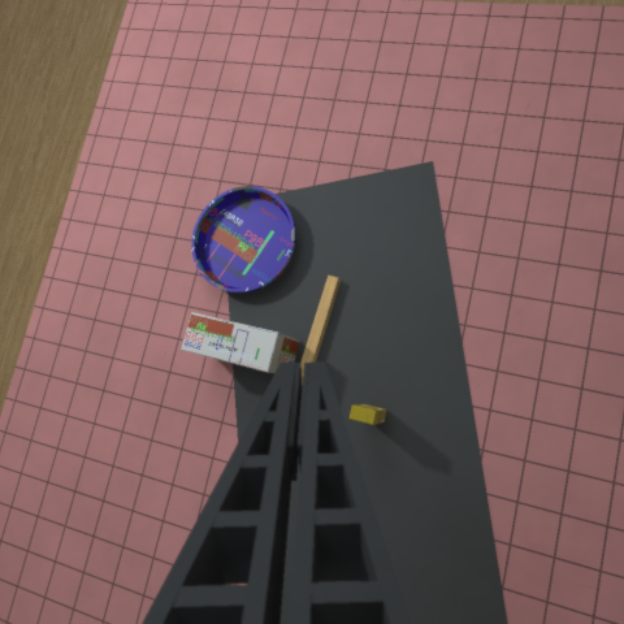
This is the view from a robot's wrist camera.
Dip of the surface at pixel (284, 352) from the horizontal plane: 90°
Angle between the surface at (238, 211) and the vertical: 90°
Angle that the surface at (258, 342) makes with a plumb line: 90°
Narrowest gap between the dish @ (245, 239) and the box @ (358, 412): 13.8 cm
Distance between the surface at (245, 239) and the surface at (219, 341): 11.7 cm
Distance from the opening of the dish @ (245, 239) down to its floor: 1.4 cm
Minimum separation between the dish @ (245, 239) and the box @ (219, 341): 2.8 cm
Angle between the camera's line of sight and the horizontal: 71°
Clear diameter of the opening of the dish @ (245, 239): 9.7 cm
